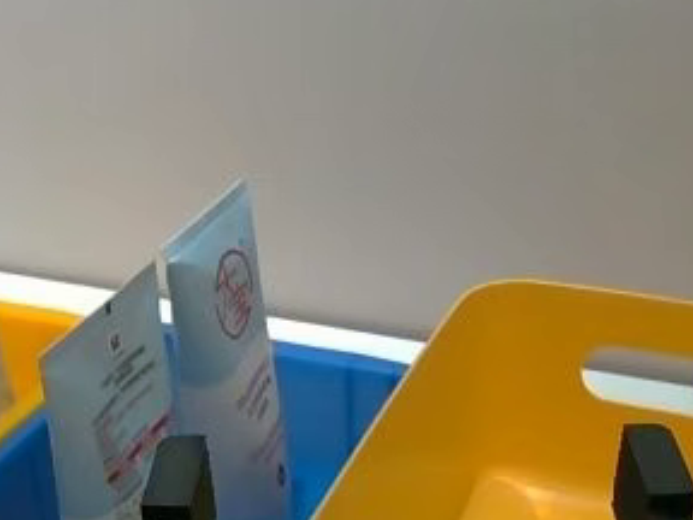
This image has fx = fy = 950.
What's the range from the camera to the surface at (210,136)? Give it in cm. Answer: 65.1
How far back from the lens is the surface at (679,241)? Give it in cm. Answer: 57.6
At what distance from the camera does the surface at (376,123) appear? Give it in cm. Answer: 60.8
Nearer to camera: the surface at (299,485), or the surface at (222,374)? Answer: surface at (222,374)
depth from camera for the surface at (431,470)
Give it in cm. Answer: 43.6
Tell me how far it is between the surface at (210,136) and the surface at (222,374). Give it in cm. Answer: 29.3
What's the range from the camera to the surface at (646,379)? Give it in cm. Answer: 62.1
